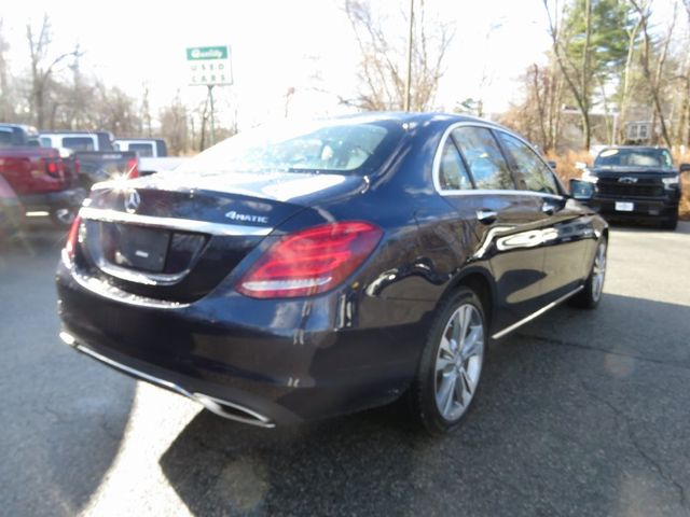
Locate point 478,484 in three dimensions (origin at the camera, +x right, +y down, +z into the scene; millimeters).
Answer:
(555, 942, 2268)

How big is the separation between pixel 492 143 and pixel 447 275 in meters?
1.29

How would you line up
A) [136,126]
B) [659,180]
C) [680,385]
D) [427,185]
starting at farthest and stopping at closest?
[136,126]
[659,180]
[680,385]
[427,185]

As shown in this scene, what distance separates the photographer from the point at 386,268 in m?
2.12

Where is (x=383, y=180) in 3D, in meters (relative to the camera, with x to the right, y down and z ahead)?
(0.17, -0.34, 2.34)

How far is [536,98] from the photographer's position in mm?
33625

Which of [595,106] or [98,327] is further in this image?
[595,106]

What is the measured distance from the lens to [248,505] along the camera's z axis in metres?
2.10

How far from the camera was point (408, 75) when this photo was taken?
21.2m

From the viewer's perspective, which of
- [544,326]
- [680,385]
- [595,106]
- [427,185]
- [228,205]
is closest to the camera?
[228,205]

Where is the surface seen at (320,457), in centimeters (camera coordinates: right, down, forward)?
(-11, 89, 244)

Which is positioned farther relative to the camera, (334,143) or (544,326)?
(544,326)

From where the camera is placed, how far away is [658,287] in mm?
5938

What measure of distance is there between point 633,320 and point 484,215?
2641mm

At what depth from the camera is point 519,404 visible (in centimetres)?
300

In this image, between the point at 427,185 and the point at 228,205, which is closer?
the point at 228,205

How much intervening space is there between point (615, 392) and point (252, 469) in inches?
84.5

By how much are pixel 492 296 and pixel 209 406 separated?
161 centimetres

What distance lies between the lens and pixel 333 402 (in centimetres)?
206

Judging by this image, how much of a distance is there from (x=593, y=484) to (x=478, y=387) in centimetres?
86

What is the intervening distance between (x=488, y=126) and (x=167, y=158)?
11526mm

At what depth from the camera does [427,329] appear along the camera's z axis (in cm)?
235

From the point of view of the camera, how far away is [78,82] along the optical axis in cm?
4881
